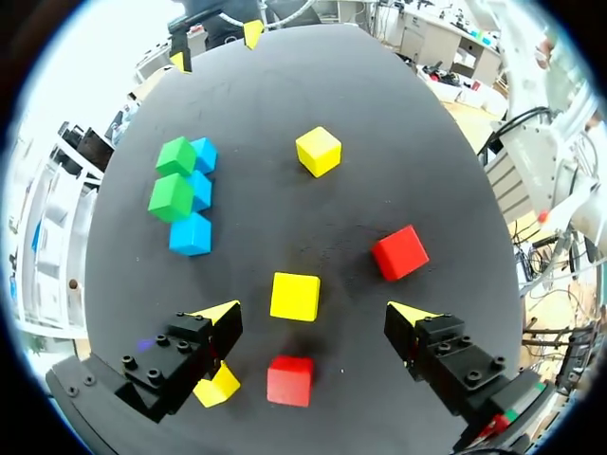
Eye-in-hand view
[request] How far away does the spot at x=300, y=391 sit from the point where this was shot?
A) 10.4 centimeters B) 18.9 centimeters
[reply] A
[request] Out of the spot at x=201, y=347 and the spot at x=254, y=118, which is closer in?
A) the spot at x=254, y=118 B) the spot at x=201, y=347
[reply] B
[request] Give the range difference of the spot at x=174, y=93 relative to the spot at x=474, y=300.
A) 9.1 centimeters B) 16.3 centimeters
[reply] B
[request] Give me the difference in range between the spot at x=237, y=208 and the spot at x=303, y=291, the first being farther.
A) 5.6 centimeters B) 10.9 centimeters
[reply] A
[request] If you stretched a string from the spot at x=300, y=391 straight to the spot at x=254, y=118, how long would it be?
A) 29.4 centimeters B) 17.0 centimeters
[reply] A
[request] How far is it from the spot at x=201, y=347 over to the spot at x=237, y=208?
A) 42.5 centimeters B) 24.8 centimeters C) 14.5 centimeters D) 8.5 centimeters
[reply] C
